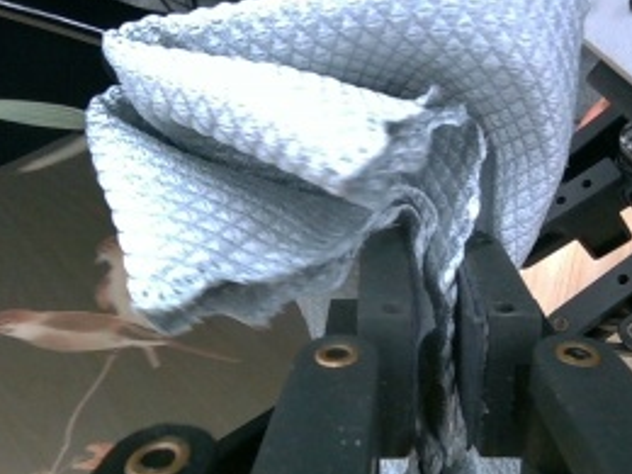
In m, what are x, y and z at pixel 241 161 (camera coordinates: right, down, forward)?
(-0.012, -0.012, 0.089)

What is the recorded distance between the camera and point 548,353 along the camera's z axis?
64 millimetres

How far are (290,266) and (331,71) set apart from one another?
3.2 cm

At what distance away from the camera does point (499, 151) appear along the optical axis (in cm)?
8.7

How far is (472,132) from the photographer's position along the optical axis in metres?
0.087

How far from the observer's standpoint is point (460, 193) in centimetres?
8.8

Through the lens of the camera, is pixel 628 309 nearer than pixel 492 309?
No

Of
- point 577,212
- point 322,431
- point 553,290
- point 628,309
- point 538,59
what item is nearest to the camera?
point 322,431

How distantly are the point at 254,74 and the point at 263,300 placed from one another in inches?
1.48

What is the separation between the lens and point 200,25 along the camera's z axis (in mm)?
82

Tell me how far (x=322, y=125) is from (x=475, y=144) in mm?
28

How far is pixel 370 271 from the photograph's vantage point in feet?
0.274

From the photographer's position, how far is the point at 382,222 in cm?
9.3

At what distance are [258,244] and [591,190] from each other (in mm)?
140

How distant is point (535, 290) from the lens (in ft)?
0.957

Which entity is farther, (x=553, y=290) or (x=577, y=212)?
(x=553, y=290)

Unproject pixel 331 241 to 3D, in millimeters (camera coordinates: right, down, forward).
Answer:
(3, 1, 92)

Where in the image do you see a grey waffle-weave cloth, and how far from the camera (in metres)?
(348, 130), 0.075 metres
